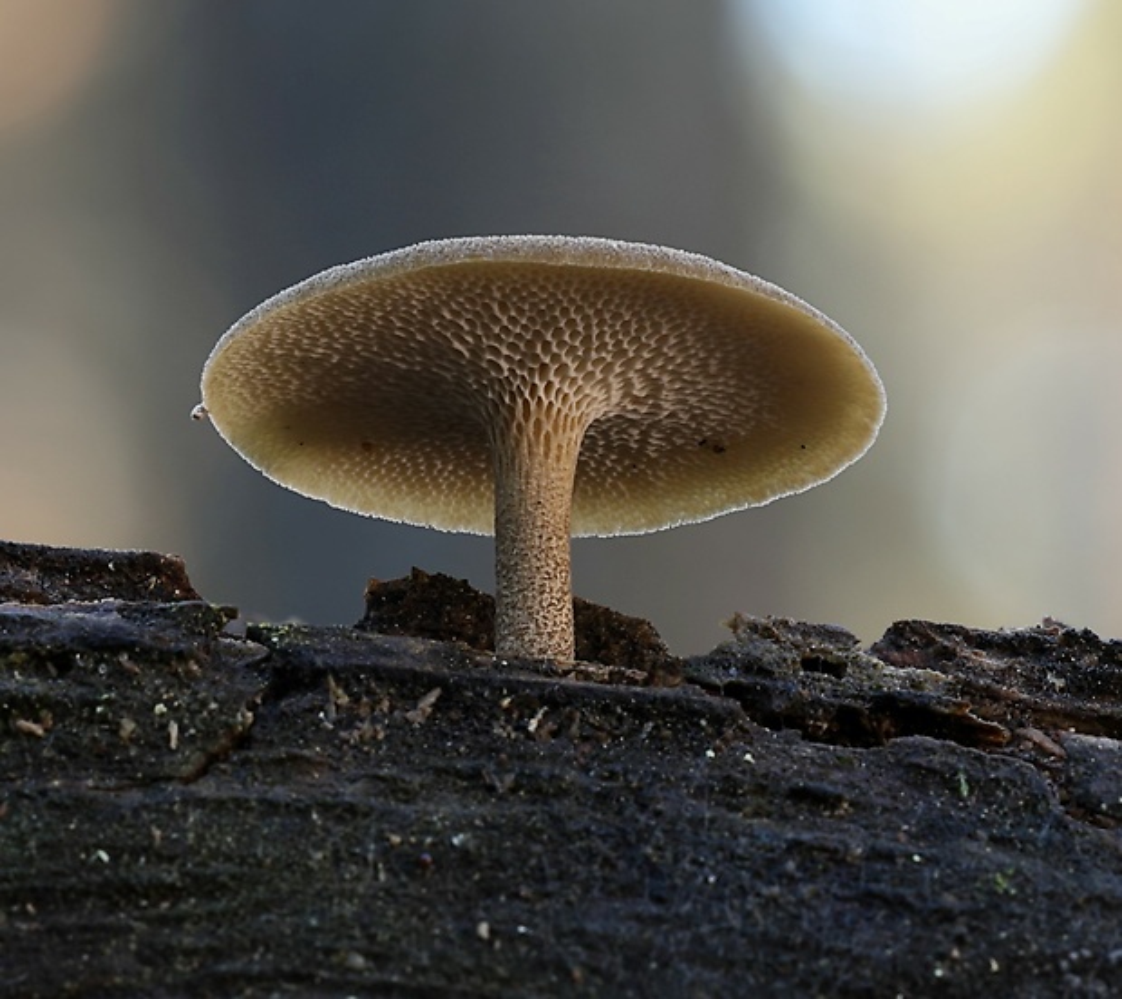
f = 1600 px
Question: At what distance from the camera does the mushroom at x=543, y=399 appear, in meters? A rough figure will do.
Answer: 0.12 m.

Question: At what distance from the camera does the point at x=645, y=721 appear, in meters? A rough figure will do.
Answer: 0.09 m.

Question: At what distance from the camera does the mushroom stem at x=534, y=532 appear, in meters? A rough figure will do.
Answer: 0.12 m.

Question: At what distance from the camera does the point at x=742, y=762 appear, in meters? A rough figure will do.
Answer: 0.09 m.

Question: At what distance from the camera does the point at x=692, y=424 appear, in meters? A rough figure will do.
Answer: 0.13 m.

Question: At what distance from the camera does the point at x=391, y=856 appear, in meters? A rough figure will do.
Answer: 0.08 m.

